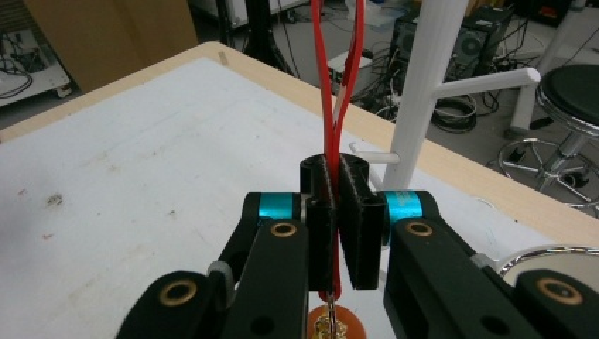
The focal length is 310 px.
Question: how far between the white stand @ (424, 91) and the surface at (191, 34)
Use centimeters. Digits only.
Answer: 207.7

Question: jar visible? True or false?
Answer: false

